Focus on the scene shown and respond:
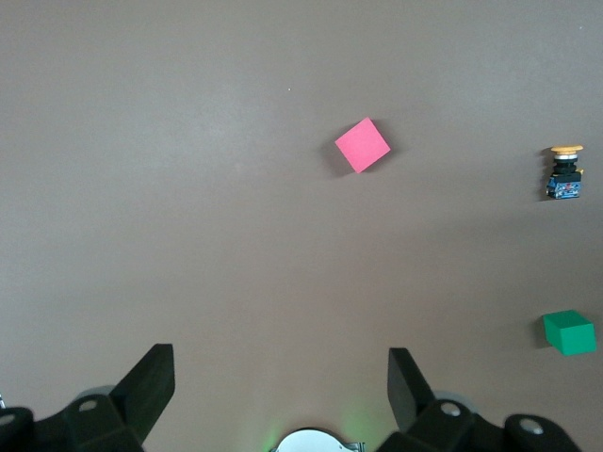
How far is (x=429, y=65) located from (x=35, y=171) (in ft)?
2.30

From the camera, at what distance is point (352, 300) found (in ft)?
2.14

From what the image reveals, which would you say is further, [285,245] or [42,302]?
[42,302]

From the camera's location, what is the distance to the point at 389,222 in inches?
24.21

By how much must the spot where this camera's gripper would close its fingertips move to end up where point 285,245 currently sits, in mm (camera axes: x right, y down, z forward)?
(-22, -36, 476)

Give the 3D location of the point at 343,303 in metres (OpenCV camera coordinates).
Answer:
(0.070, 0.132, 0.654)

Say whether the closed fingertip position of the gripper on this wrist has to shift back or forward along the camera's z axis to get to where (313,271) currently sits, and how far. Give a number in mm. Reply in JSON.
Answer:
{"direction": "forward", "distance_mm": 482}

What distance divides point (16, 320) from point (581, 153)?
106.9cm

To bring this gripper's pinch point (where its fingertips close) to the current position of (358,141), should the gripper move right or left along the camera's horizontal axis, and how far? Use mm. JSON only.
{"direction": "right", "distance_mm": 90}

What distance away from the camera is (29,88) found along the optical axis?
62.3 cm

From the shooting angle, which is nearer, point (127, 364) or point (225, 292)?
point (225, 292)

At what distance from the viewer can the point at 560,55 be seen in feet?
1.76

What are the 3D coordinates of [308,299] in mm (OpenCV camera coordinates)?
(7, 126, 659)

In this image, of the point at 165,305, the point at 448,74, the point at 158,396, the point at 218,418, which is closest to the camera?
the point at 158,396

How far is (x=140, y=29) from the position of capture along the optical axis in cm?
58.5

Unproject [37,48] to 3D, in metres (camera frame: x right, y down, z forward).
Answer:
(-0.447, -0.304, 0.607)

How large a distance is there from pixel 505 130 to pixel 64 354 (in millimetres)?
917

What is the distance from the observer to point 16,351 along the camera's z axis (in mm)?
746

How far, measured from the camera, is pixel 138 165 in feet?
2.08

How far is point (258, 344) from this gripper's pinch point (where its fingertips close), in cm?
55.2

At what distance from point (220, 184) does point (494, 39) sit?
1.581ft

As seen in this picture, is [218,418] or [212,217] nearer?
[212,217]

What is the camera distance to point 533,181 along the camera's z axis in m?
0.58

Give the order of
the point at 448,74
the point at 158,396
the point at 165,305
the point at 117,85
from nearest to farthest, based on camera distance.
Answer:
the point at 158,396 → the point at 448,74 → the point at 117,85 → the point at 165,305

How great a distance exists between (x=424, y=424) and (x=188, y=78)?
2.038 ft

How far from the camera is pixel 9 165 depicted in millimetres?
657

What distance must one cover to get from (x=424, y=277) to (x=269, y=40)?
0.47 metres
